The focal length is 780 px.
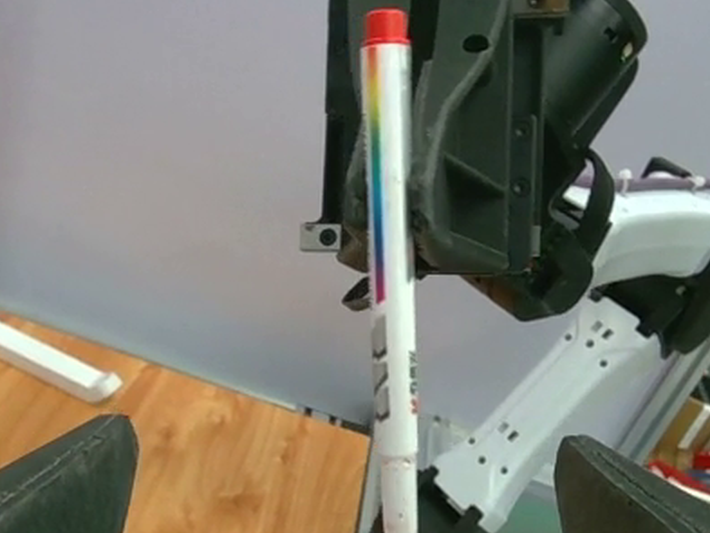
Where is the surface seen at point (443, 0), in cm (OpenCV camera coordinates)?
(2.7, -8.0, 24.6)

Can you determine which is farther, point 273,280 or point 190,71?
point 273,280

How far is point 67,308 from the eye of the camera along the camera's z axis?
926 millimetres

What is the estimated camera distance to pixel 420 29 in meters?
0.245

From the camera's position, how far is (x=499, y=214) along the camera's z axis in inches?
9.63

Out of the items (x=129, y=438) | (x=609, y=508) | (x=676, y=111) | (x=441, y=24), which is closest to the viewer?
(x=609, y=508)

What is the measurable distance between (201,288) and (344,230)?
66.2 centimetres

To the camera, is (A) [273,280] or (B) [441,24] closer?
(B) [441,24]

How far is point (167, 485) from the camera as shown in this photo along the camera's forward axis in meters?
0.702

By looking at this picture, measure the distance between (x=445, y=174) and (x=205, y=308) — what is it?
2.362 feet

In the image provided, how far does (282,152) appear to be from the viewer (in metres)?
0.814

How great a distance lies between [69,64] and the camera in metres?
0.803

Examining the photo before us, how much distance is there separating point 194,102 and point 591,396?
48.7 centimetres

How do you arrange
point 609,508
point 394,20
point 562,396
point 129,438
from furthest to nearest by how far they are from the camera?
1. point 562,396
2. point 394,20
3. point 129,438
4. point 609,508

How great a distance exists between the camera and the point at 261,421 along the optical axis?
32.54 inches

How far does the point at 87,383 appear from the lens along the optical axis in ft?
2.501

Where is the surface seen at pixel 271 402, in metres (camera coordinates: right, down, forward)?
(-0.102, 0.166, 0.939)

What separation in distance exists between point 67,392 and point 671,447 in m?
1.753

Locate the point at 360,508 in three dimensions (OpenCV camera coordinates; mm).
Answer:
(5, 241, 758)

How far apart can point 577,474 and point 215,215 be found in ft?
2.468

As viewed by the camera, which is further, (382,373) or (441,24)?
(441,24)

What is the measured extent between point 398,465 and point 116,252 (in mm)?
761

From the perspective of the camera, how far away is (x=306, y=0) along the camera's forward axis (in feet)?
2.460
